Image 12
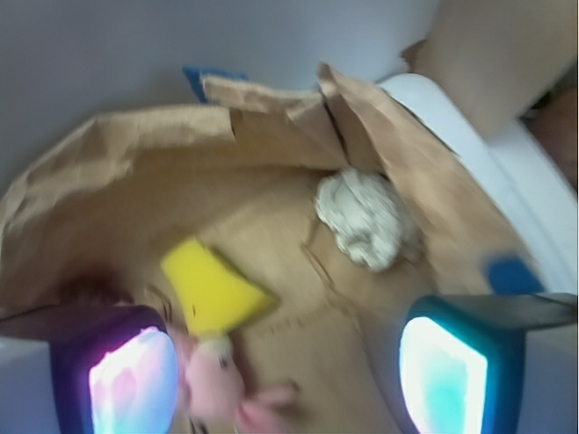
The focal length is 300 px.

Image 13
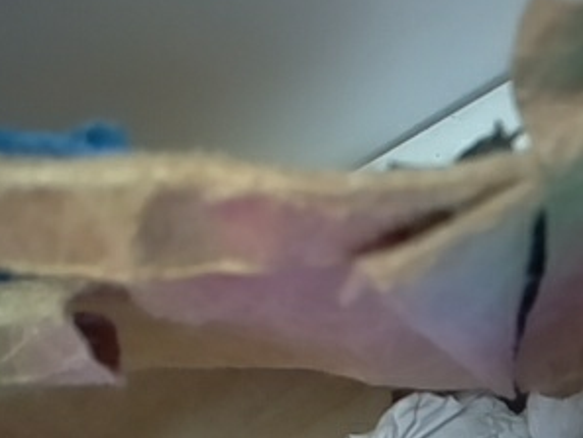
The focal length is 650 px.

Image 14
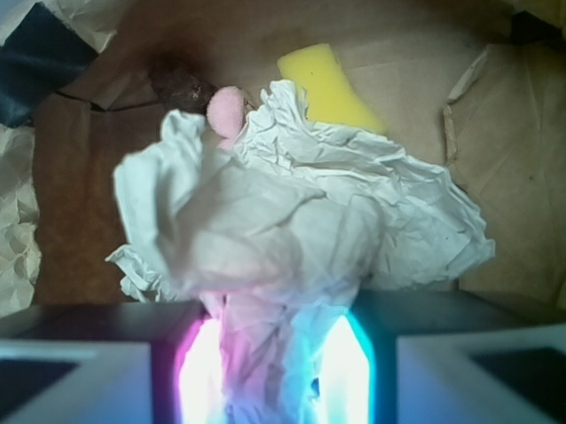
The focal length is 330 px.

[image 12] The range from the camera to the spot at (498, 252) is 7.5 cm.
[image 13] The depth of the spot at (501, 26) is 14.3 cm.
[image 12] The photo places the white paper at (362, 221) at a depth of 14.3 cm.
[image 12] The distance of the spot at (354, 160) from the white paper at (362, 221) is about 3.1 cm.
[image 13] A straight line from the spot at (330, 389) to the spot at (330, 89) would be 6.2 cm long.
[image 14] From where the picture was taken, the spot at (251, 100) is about 17.8 cm away.
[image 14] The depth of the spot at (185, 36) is 15.8 cm.
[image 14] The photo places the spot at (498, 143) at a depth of 16.7 cm.
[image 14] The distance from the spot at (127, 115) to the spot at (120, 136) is 1.4 cm.
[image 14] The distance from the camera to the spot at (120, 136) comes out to 18.7 cm.
